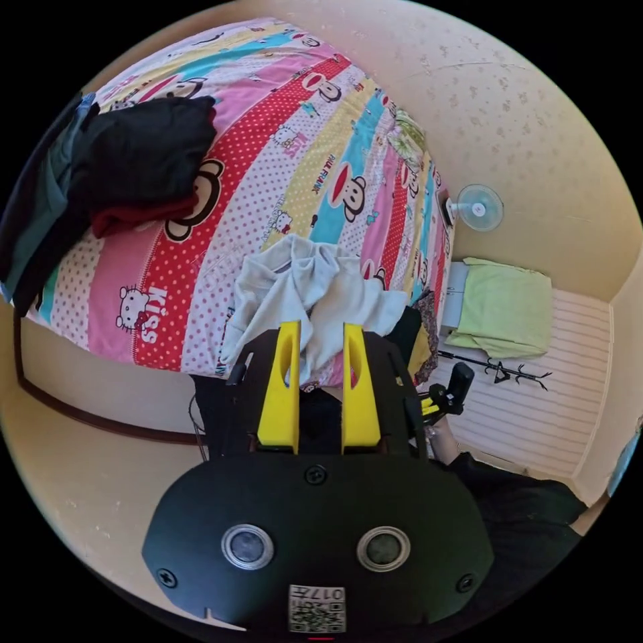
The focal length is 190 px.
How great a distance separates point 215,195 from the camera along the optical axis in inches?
12.34

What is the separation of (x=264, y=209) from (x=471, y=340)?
248.6 centimetres

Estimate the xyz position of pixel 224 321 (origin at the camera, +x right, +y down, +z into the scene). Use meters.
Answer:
(-0.222, -0.013, 0.381)

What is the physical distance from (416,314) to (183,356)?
0.91 meters

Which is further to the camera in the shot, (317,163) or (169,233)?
(317,163)

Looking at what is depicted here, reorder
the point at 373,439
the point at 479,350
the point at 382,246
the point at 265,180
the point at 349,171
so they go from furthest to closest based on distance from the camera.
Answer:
1. the point at 479,350
2. the point at 382,246
3. the point at 349,171
4. the point at 265,180
5. the point at 373,439

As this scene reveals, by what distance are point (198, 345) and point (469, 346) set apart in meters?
2.60

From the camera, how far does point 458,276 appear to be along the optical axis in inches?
78.27

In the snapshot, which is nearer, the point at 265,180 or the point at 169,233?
the point at 169,233

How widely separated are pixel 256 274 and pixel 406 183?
3.230 feet

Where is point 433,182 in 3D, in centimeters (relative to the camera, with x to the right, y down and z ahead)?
(80.8, -107.8, 101.0)

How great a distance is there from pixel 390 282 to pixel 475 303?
5.895ft

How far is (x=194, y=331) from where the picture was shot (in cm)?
34.1

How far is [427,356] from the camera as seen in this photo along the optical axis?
1063 millimetres

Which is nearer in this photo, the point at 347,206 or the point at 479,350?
the point at 347,206

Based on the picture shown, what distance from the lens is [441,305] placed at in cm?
123.4

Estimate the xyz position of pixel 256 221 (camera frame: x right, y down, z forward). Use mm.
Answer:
(-161, -250, 385)

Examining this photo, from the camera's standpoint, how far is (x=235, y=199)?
13.47 inches

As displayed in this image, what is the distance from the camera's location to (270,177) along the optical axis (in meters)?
0.38

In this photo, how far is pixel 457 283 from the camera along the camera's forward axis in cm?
198.3

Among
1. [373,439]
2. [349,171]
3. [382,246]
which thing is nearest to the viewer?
[373,439]

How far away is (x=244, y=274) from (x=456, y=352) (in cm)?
271.4

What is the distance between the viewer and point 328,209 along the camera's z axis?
0.52m
